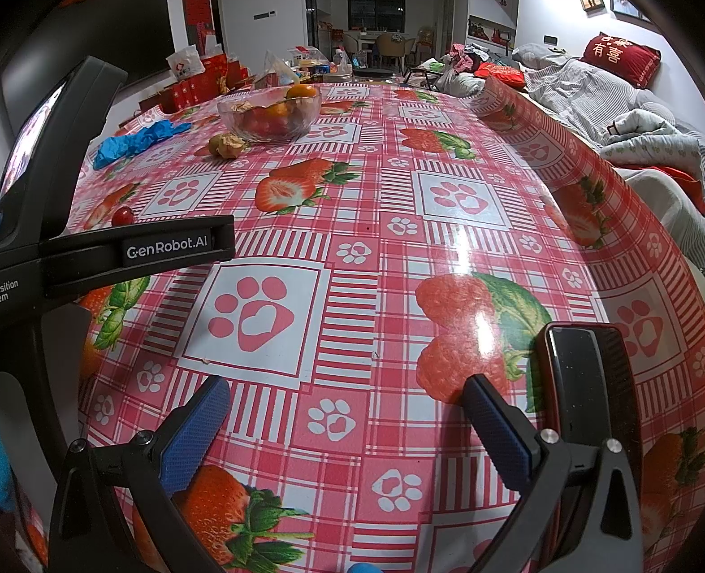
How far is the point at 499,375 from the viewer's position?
11.4cm

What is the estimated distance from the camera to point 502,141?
29.6 cm

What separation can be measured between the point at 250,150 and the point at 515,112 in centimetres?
38.7

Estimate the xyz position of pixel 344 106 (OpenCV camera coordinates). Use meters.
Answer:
(-0.010, -0.279, 0.362)

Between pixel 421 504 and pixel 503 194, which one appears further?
pixel 503 194

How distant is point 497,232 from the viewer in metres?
0.18

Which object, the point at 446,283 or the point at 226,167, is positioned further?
the point at 226,167

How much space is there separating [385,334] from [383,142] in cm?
22.6

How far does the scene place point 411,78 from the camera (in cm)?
178.3

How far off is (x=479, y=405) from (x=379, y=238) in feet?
0.37

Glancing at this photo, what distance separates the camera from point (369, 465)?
0.09m

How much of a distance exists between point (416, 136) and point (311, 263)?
0.755 feet

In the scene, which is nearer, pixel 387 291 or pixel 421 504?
pixel 421 504

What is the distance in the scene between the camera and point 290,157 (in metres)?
0.25

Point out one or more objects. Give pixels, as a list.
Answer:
- dark phone [577, 379]

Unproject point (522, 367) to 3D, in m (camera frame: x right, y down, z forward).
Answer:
(0.086, 0.040, 0.115)

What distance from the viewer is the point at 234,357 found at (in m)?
0.12

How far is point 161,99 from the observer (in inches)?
49.10
